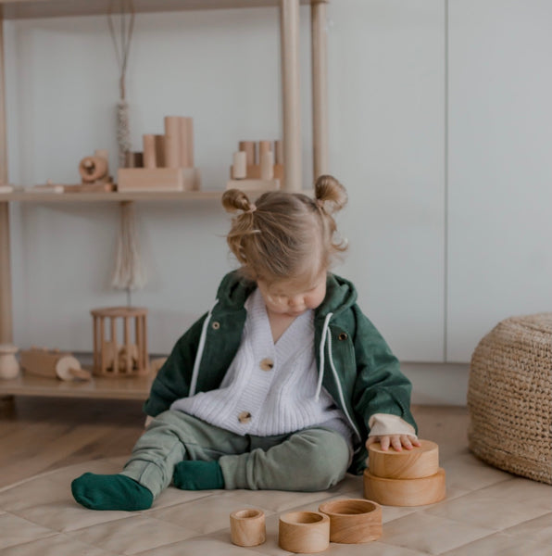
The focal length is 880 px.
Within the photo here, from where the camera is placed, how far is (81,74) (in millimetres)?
2170

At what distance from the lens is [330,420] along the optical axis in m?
1.46

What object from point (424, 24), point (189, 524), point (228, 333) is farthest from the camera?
point (424, 24)

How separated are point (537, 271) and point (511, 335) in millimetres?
516

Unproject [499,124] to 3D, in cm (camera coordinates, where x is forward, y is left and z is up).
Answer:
(196, -50, 34)

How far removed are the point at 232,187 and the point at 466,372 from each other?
0.71 m

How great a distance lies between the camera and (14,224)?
2.25 meters

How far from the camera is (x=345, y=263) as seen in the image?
6.84 ft

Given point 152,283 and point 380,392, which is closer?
point 380,392

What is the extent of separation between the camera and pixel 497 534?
1198 mm

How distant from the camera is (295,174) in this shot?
1.79m

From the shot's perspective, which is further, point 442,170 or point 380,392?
point 442,170

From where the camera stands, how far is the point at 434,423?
1.89m

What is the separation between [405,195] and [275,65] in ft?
1.41

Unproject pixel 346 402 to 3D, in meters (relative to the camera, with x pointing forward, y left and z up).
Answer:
(1.47, -0.12, -0.21)

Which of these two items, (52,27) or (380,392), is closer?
(380,392)

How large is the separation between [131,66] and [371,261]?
0.75 metres

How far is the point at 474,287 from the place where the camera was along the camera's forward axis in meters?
2.01

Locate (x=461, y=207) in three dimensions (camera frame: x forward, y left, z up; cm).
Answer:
(200, -42, 16)

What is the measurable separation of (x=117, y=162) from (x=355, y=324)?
916 mm

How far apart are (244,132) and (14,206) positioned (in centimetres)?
63

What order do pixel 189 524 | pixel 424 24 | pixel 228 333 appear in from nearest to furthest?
pixel 189 524 → pixel 228 333 → pixel 424 24

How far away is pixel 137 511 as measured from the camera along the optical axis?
1304 mm
